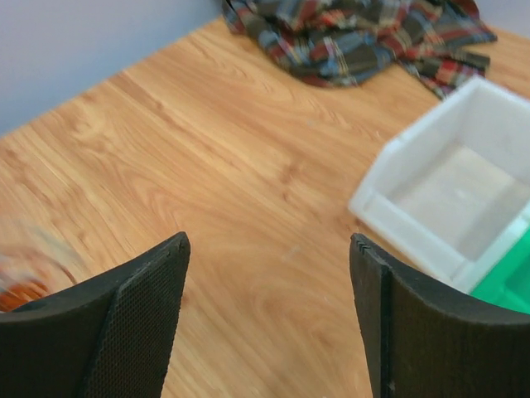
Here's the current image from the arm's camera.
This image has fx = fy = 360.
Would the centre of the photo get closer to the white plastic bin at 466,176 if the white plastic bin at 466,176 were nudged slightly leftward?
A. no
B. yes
B.
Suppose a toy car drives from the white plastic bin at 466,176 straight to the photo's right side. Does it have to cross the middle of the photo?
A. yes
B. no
B.
